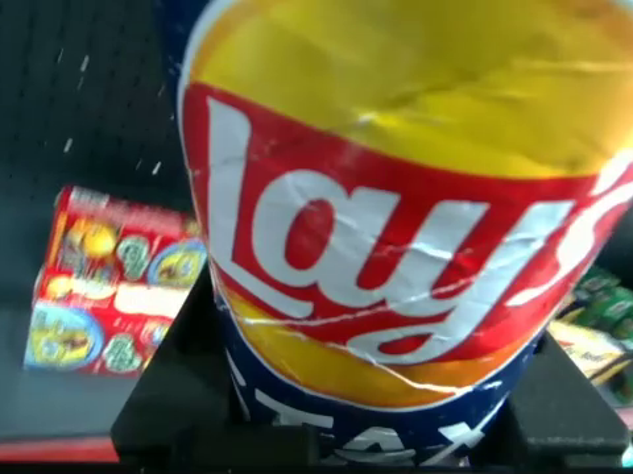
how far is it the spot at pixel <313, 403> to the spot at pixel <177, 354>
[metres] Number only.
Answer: 0.030
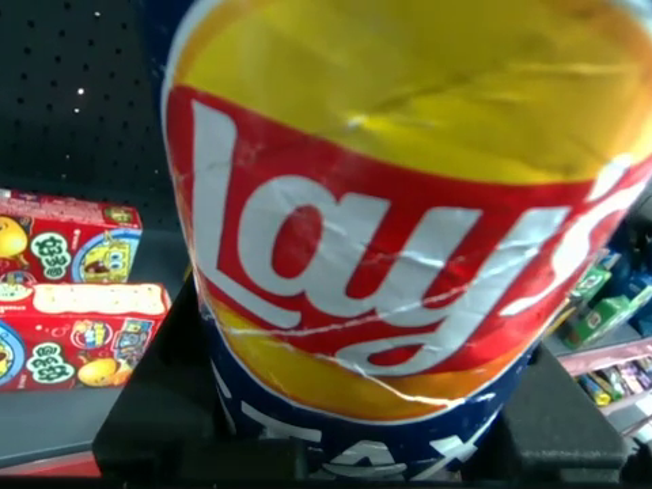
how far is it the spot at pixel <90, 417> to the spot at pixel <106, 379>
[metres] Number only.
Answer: 0.030
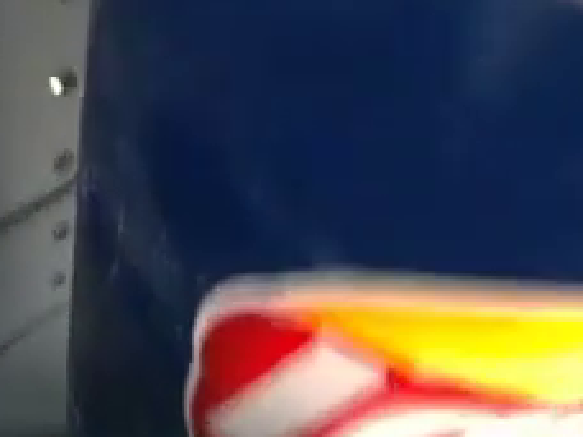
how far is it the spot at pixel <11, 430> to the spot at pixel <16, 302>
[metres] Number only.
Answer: 0.031
